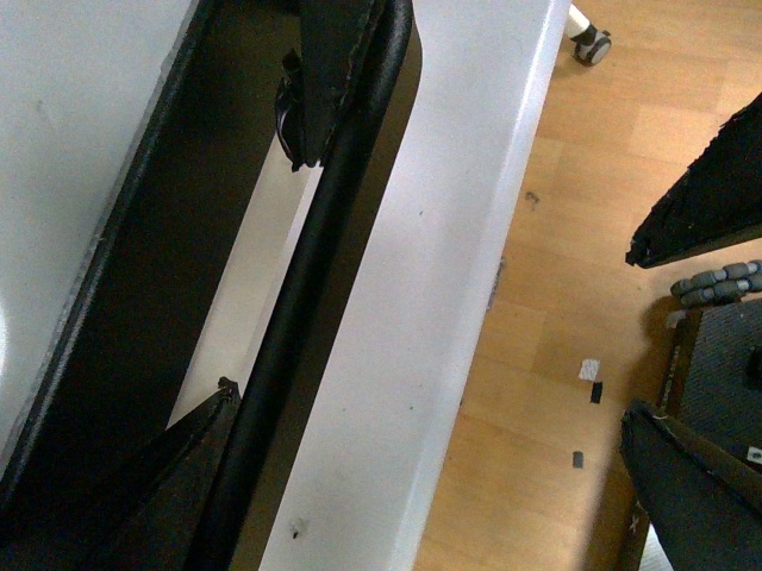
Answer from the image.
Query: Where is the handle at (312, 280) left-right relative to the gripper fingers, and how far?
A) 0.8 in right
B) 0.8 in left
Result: B)
